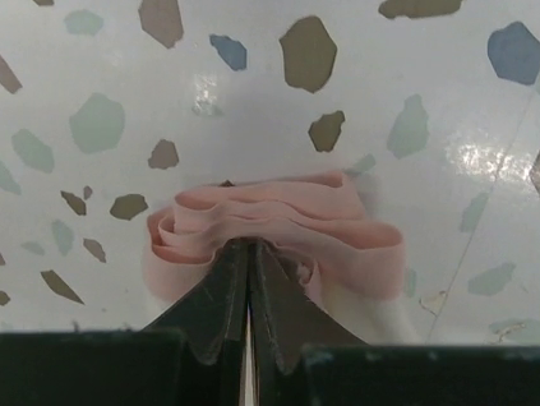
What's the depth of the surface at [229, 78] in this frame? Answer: 135mm.
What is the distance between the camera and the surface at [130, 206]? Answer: 159mm.
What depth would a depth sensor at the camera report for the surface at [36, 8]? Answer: 135mm.
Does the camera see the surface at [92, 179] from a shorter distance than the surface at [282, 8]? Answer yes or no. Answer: No.
